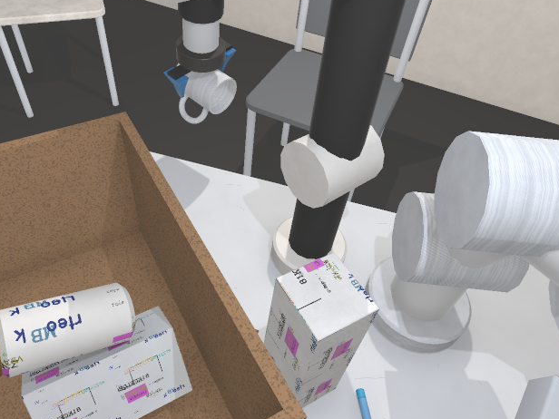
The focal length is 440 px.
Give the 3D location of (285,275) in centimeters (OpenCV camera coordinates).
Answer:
(0.5, 6.2, 42.4)

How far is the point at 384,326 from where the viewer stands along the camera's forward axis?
60.4cm

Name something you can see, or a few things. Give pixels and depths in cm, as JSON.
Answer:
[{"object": "box", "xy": [317, 326], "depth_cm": 39.3}, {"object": "jar", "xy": [53, 330], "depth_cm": 39.9}, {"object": "mug", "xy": [204, 91], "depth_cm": 70.4}]

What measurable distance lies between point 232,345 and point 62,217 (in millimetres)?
326

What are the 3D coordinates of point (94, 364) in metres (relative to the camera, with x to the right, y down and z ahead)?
(-0.187, 0.157, 0.442)

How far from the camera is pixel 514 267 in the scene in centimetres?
49.2

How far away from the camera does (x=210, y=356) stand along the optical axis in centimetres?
51.2

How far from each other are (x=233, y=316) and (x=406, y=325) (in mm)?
309

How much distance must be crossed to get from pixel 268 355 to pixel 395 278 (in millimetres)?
311

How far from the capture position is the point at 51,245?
602 millimetres

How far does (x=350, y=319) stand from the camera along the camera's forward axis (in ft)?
1.32

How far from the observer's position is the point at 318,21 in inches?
61.23

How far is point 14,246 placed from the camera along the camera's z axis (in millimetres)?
568

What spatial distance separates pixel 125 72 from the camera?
7.402 feet

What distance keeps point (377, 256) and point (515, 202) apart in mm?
357
